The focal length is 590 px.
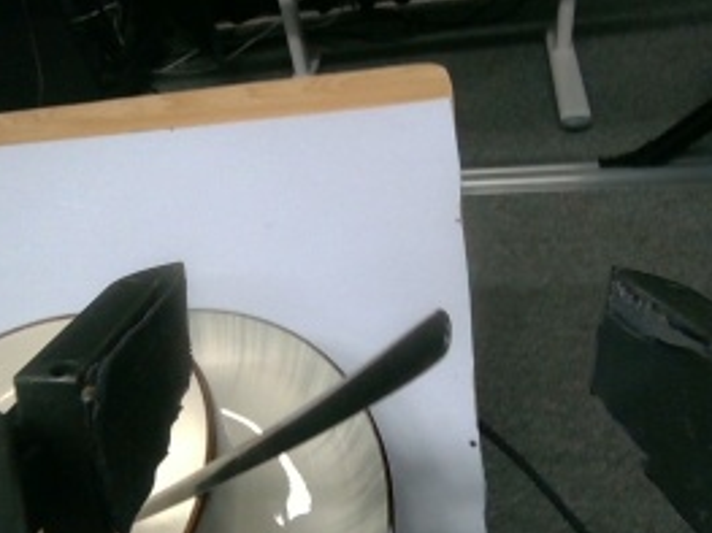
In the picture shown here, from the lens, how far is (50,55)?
4.881ft

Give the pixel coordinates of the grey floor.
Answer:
(596,288)

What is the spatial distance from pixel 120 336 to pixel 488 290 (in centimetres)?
107.9

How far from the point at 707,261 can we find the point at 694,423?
1.174 m

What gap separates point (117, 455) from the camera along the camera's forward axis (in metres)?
0.070

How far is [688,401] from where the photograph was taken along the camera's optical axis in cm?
7.7

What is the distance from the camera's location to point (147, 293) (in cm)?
8.5

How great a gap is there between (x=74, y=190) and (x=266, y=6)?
189.8cm

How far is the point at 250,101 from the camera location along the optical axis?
480 millimetres

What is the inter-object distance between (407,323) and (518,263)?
0.934 m

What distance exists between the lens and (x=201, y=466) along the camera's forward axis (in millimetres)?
148

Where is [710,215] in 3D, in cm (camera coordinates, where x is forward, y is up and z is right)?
(117.3, 10.0, 69.0)

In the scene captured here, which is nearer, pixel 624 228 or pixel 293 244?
pixel 293 244

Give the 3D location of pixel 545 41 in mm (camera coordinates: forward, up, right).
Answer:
(1769, 664, 558)

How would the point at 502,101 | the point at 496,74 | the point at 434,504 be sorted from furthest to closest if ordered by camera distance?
the point at 496,74
the point at 502,101
the point at 434,504

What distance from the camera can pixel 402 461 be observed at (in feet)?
0.719

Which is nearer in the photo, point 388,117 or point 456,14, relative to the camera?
point 388,117

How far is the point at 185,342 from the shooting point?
0.309 feet
